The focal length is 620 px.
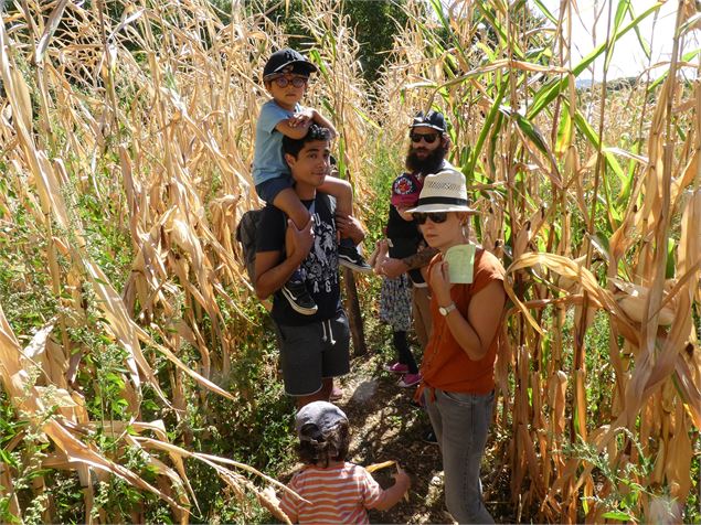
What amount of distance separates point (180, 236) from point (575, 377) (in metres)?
1.30

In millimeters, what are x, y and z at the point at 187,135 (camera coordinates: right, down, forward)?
(-722, -564, 2725)

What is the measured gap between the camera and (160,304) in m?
2.29

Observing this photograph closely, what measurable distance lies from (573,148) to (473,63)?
1450 mm

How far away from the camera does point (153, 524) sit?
1.77 metres

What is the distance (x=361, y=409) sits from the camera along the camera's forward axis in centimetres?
314

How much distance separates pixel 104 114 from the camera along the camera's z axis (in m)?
1.83

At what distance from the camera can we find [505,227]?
2.10 m

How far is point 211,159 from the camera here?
8.98 ft

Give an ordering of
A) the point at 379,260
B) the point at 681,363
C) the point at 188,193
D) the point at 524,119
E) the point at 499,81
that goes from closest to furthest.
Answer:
the point at 681,363, the point at 524,119, the point at 499,81, the point at 188,193, the point at 379,260

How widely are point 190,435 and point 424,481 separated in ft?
3.27

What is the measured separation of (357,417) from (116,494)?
1.70m

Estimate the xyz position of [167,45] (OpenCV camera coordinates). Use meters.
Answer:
(-0.69, -0.82, 2.32)

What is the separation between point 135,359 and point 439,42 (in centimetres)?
191

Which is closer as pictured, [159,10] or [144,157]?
[159,10]

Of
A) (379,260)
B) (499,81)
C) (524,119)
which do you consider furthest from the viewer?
(379,260)

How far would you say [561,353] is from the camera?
73.9 inches

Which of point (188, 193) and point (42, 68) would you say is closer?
point (42, 68)

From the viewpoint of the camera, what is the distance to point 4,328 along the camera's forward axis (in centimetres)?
119

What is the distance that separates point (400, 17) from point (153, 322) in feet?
39.9

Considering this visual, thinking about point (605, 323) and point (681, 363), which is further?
point (605, 323)

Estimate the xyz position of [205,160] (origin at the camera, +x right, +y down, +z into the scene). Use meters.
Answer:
(-0.70, -0.49, 2.96)

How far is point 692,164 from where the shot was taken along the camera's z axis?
4.17 feet
